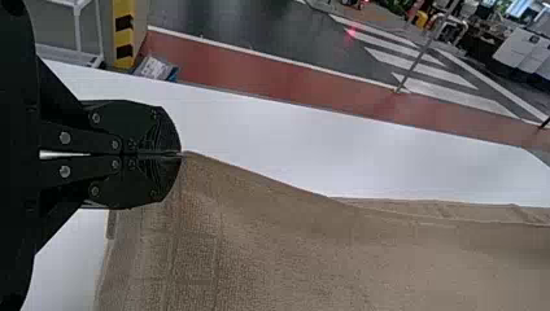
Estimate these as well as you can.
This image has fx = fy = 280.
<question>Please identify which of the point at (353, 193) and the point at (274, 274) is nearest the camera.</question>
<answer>The point at (274, 274), I think.</answer>
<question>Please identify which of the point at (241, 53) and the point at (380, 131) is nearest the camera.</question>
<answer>The point at (380, 131), I think.</answer>
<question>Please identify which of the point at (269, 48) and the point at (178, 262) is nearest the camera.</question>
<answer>The point at (178, 262), I think.</answer>
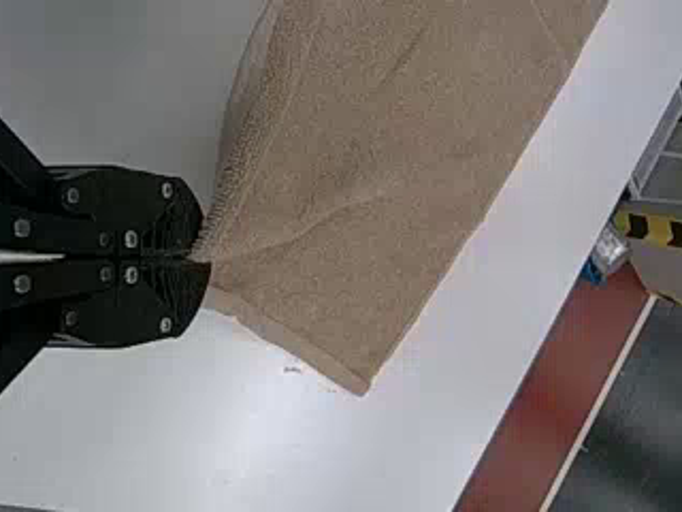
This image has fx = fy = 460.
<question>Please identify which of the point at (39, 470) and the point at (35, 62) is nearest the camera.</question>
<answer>The point at (35, 62), I think.</answer>
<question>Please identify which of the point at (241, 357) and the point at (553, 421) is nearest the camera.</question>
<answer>The point at (241, 357), I think.</answer>
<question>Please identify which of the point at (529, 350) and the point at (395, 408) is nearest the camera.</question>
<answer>The point at (395, 408), I think.</answer>
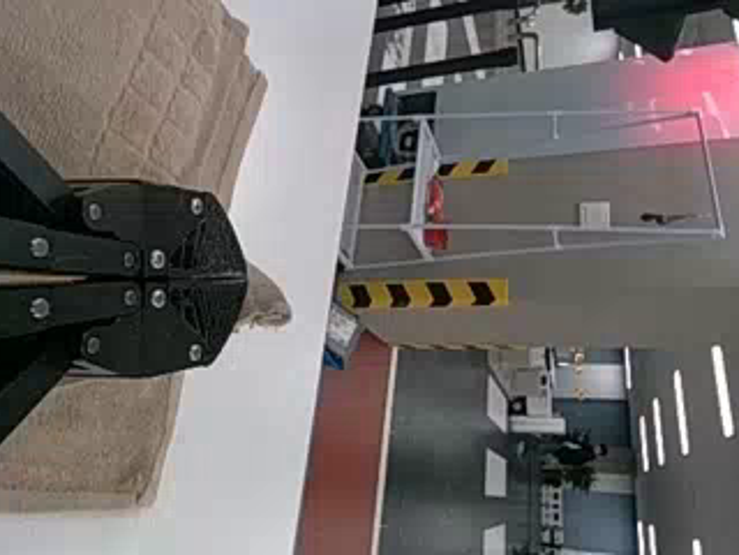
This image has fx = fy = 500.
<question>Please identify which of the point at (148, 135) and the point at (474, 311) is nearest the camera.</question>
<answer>The point at (148, 135), I think.</answer>
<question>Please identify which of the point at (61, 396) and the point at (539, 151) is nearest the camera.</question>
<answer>The point at (61, 396), I think.</answer>
